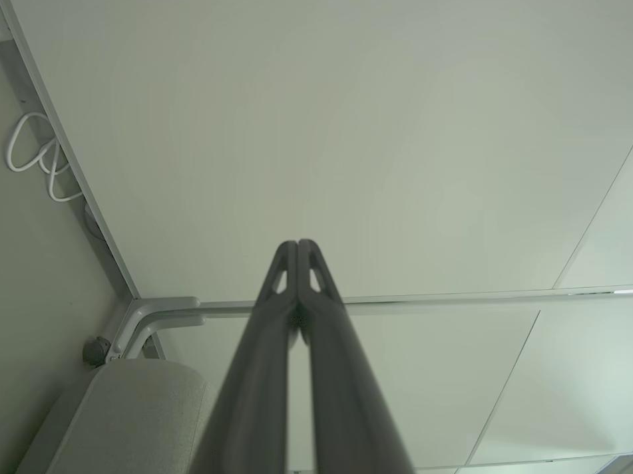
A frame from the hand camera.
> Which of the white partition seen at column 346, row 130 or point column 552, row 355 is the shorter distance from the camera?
The white partition seen at column 346, row 130
